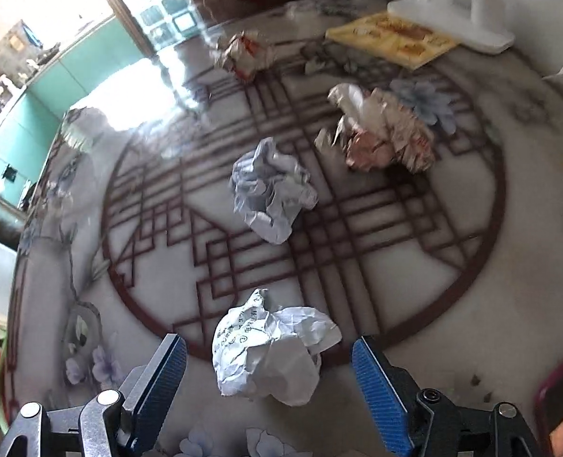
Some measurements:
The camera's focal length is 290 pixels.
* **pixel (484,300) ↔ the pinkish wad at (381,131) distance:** 14 cm.
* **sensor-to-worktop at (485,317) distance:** 15 cm.
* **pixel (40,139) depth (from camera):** 177 cm.
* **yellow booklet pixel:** (395,38)
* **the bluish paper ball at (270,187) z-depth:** 18 cm.
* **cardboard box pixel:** Not in this picture.
